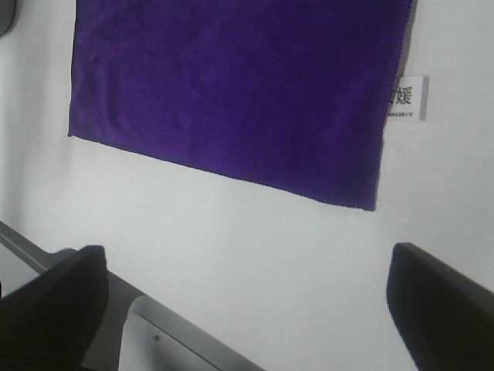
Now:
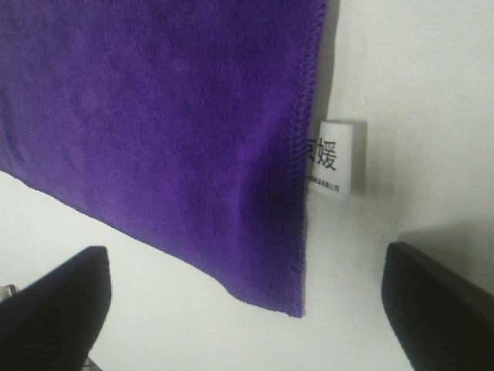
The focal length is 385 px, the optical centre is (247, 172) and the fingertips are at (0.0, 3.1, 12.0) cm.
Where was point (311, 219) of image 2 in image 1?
[387, 141]
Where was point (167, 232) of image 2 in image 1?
[265, 166]
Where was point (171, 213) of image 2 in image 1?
[272, 151]
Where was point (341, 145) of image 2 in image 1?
[415, 88]
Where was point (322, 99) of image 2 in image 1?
[402, 65]
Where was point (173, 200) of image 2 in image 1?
[275, 142]
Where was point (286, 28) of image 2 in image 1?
[382, 23]
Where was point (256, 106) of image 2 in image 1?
[356, 70]
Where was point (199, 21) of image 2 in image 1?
[318, 20]
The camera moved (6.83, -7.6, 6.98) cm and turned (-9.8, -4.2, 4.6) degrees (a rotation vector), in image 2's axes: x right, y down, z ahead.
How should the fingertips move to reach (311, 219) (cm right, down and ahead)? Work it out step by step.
Same point in image 1: (387, 141)
Lens distortion: small
Corrected for the turn = (387, 141) rotated by (9.8, 4.2, -4.6) degrees = (419, 58)
Shift in y = 58 − 219 = -161 px
Pixels from centre = 58 − 172 = -114 px
Depth = (focal length × move down − pixels from centre × move ahead) / shift = (385 × (-7.6) − (-114) × 6.98) / (-161) = (-2926 − (-795.72)) / (-161) = -2130.28 / (-161) = 13.2 cm
Right of the camera = (x − centre x) × depth / focal length = (311 − 247) × 13.2 / 385 = 2.2 cm
Down from the camera = (y − centre y) × depth / focal length = (219 − 172) × 13.2 / 385 = 1.6 cm
From the fingertips = (right, down, depth) − fingertips = (2.2, 1.6, 13.2) − (0.0, 3.1, 12.0) = (2.2, -1.5, 1.2) cm
Between the fingers? no
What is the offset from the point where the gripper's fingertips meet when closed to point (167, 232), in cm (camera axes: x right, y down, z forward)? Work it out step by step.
Same point in image 1: (265, 166)
Lens distortion: small
Corrected for the turn = (265, 166) rotated by (9.8, 4.2, -4.6) degrees = (291, 96)
Shift in y = 96 − 232 = -136 px
Pixels from centre = 96 − 172 = -76 px
Depth = (focal length × move down − pixels from centre × move ahead) / shift = (385 × (-7.6) − (-76) × 6.98) / (-136) = (-2926 − (-530.48)) / (-136) = -2395.52 / (-136) = 17.6 cm
Right of the camera = (x − centre x) × depth / focal length = (167 − 247) × 17.6 / 385 = -3.7 cm
Down from the camera = (y − centre y) × depth / focal length = (232 − 172) × 17.6 / 385 = 2.7 cm
From the fingertips = (right, down, depth) − fingertips = (-3.7, 2.7, 17.6) − (0.0, 3.1, 12.0) = (-3.7, -0.4, 5.6) cm
Between the fingers? no
